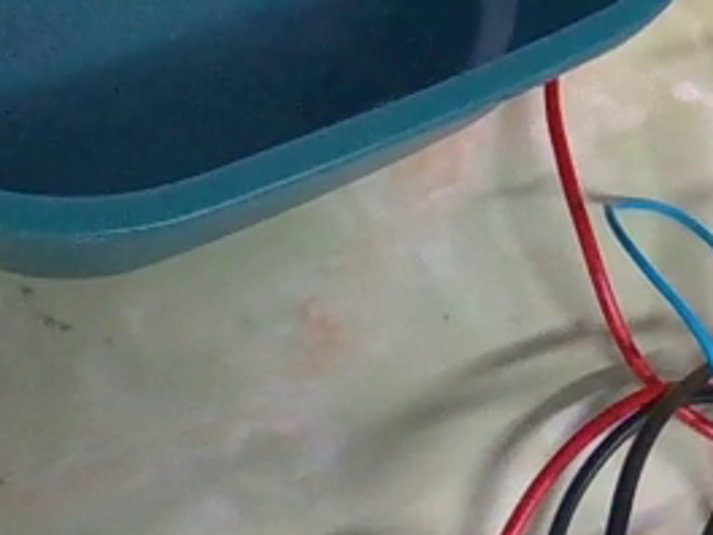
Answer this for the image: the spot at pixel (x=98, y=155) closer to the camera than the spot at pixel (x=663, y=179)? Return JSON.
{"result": true}
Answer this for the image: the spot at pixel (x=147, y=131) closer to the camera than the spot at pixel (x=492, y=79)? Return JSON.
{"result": false}
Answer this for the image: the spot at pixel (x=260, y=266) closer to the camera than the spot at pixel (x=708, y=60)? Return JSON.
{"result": true}
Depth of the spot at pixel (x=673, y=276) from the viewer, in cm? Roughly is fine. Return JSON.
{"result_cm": 23}
